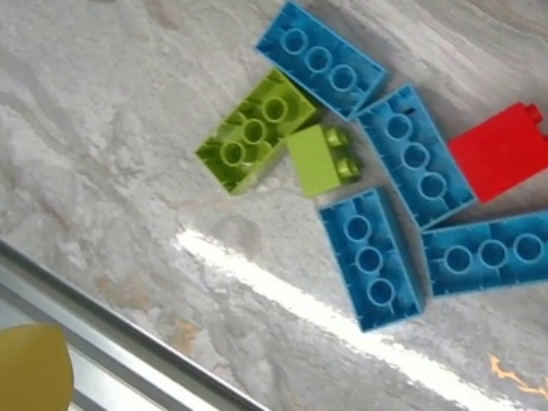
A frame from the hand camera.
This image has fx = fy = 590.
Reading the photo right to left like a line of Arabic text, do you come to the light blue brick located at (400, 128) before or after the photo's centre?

before

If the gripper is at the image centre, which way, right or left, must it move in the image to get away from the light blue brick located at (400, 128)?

left

